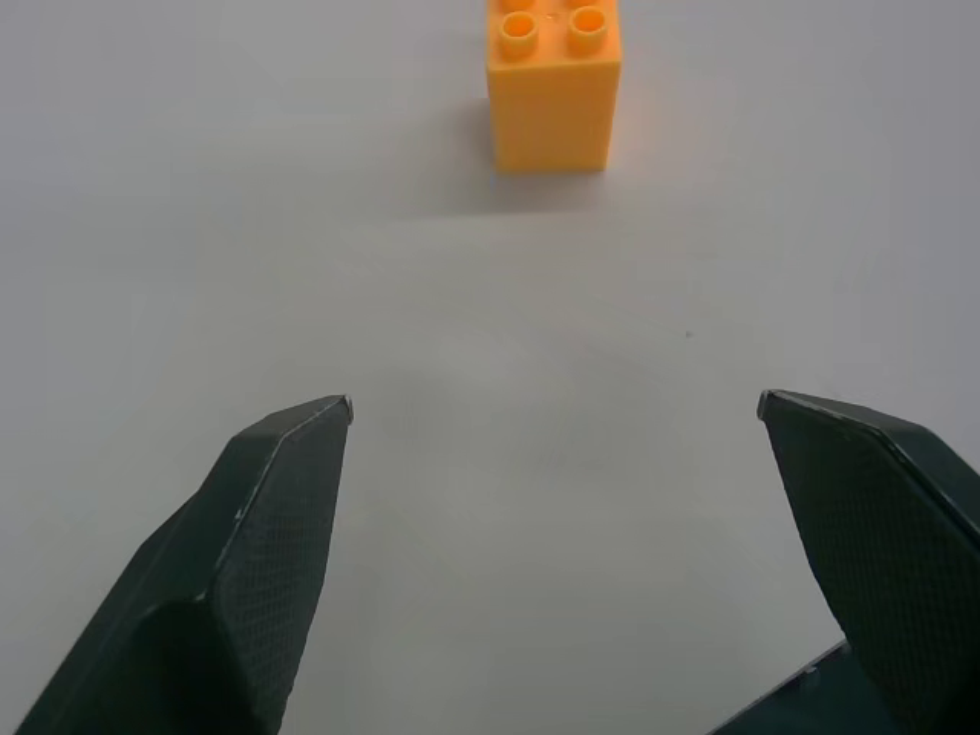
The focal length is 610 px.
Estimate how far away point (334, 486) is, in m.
0.09
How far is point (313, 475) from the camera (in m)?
0.08
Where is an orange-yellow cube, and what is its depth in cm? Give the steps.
Pixel: (555, 84)
Opposite edges: (487, 87), (619, 87)
Apparent size = 619 − 487 = 132 px
Real size ≈ 3.1 cm
Distance from the camera = focal length × real size ÷ apparent size = 610 × 3.1 ÷ 132 = 14.3 cm
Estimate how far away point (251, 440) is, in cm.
7.2
